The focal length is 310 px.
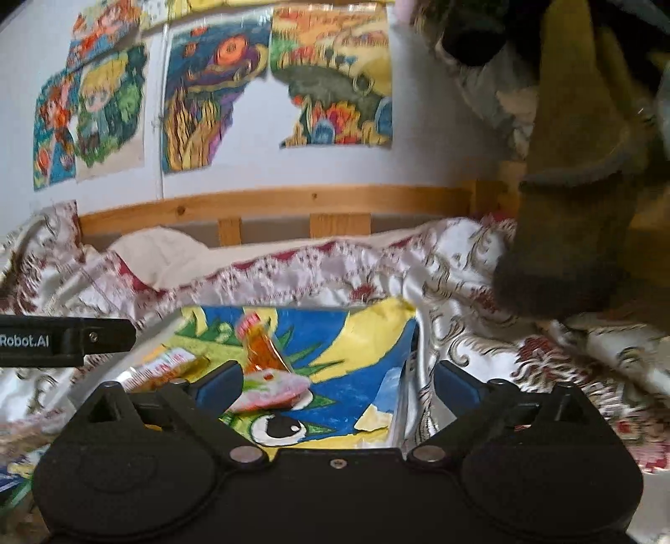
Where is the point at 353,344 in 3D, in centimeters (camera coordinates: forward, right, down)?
(36.5, 1.6, 6.6)

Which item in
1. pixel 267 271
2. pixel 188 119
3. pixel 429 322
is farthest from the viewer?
pixel 188 119

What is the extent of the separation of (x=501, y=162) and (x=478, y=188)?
0.341 ft

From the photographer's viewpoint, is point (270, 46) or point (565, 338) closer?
point (565, 338)

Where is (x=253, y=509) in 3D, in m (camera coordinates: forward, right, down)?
(0.041, -0.014, 0.037)

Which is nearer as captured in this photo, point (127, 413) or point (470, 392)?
point (127, 413)

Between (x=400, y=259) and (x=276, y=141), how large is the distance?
0.366 m

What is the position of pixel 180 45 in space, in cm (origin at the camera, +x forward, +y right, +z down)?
(50.5, -38.2, -58.2)

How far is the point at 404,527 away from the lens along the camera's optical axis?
3.8 cm

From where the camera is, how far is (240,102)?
0.572 metres

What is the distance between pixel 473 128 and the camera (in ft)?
1.929

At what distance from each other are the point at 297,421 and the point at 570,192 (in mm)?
307

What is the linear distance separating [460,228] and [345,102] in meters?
0.373

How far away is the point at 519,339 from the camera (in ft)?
0.911

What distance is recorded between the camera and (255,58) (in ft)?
1.757

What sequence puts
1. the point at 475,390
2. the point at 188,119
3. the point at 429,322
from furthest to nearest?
the point at 188,119, the point at 429,322, the point at 475,390

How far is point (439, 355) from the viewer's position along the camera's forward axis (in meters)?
0.300

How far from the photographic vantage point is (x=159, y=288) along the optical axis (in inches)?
20.98

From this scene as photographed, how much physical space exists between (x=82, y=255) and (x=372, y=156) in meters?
0.667

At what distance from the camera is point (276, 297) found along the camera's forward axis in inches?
19.54

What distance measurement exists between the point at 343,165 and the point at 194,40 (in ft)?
1.622

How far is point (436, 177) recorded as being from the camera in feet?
2.070

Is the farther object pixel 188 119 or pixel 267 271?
pixel 188 119
